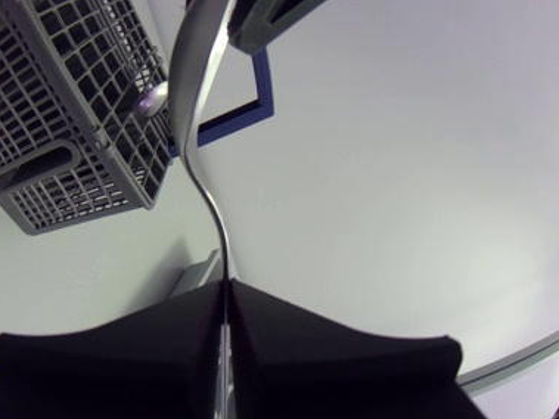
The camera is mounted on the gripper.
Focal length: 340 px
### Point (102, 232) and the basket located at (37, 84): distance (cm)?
21.6cm.

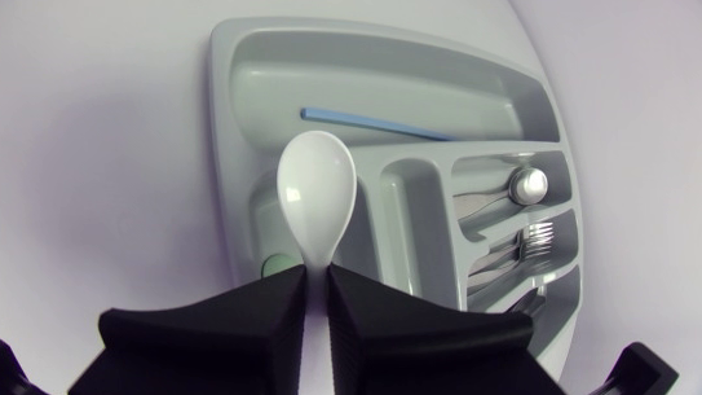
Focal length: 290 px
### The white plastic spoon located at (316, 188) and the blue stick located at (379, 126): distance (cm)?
11.5cm.

